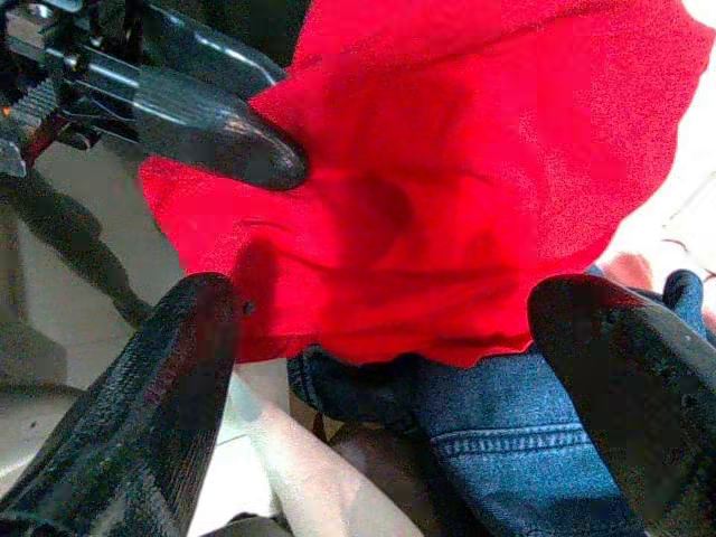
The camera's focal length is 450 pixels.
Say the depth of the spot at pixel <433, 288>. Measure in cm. 17.7 cm
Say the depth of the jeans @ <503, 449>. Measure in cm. 18.5 cm
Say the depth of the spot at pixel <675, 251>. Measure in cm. 30.7 cm
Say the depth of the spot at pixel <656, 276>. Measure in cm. 30.3 cm
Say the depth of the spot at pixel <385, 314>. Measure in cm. 17.7 cm
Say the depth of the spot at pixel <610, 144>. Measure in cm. 15.8 cm
